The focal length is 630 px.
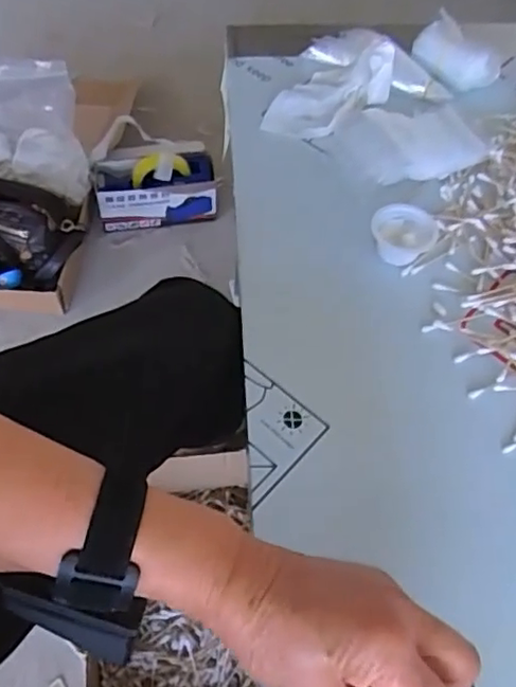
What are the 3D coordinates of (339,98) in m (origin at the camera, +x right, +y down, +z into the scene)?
(0.079, -0.244, 0.625)

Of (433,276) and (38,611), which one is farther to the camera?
(433,276)

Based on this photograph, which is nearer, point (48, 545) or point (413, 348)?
point (48, 545)

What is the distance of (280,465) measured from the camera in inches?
17.79

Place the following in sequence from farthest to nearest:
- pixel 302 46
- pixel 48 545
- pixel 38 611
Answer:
pixel 302 46
pixel 38 611
pixel 48 545

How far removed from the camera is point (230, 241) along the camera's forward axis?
3.858ft

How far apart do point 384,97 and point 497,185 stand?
5.46 inches

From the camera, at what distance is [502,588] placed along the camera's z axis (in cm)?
41.6

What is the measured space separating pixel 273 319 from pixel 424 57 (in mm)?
334

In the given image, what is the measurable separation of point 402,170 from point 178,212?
0.63 m

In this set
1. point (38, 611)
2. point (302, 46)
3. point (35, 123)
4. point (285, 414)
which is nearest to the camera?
point (38, 611)

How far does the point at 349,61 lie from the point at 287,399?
387 mm

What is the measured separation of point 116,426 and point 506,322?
317 millimetres

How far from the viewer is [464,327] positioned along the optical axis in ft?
1.68

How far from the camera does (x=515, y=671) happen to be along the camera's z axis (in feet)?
1.28

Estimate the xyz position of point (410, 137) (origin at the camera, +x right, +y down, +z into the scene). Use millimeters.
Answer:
(142, -195, 597)

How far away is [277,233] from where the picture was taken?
58.9 centimetres

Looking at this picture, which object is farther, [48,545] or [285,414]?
[285,414]

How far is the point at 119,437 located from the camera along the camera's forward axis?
1.525 ft

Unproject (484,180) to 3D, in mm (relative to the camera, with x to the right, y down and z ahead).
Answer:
(209, -153, 595)

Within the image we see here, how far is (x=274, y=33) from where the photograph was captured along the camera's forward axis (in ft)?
2.34

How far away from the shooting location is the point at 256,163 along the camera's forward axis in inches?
24.65

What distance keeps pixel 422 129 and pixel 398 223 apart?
4.87 inches
